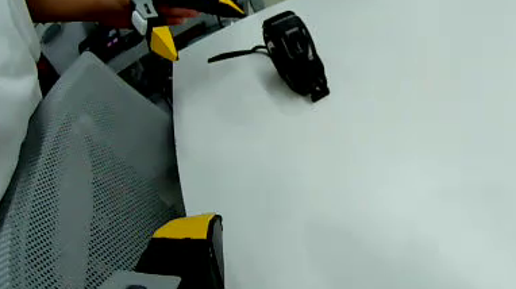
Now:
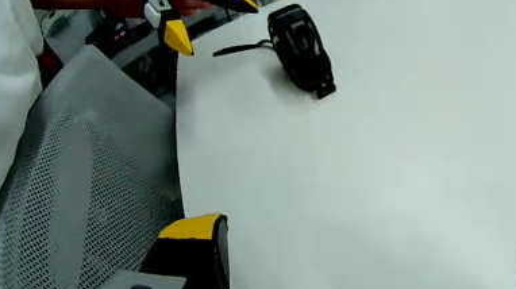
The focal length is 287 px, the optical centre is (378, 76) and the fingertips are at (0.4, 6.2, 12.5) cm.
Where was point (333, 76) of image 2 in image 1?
[326, 80]
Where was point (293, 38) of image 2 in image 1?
[288, 44]
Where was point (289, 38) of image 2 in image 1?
[284, 44]
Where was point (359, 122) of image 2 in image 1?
[353, 124]
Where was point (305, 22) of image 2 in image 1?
[299, 28]
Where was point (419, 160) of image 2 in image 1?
[411, 159]
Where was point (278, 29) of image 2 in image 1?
[273, 35]
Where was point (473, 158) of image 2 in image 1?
[464, 158]
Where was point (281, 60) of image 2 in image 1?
[276, 65]
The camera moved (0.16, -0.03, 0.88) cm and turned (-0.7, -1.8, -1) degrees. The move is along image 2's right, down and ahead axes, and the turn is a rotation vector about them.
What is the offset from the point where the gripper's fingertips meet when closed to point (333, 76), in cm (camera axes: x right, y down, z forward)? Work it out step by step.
In image 1: (326, 80)
Lens distortion: small
With the camera's turn undone = (326, 80) rotated by (0.7, 1.8, 1) degrees = (335, 76)
Parallax in x = 335 − 333 = 2 px, too small to triangulate
Depth ≈ 32.8 cm
Right of the camera = (x − centre x) × depth / focal length = (333 − 378) × 32.8 / 287 = -5.1 cm
Down from the camera = (y − centre y) × depth / focal length = (76 − 76) × 32.8 / 287 = 0.0 cm
From the fingertips = (right, down, depth) − fingertips = (-5.1, 0.0, 32.8) − (0.4, 6.2, 12.5) = (-5.5, -6.2, 20.3) cm
Is that point where the fingertips would close? no
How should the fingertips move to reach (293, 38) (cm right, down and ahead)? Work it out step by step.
In image 1: (288, 44)
Lens distortion: small
With the camera's turn undone = (288, 44) rotated by (0.7, 1.8, 1) degrees = (298, 39)
Parallax in x = 298 − 293 = 5 px, too small to triangulate
Depth ≈ 30.3 cm
Right of the camera ≈ -9.3 cm
Down from the camera ≈ -4.1 cm
From the fingertips = (right, down, depth) − fingertips = (-9.3, -4.1, 30.3) − (0.4, 6.2, 12.5) = (-9.7, -10.3, 17.8) cm
Is that point where the fingertips would close? no
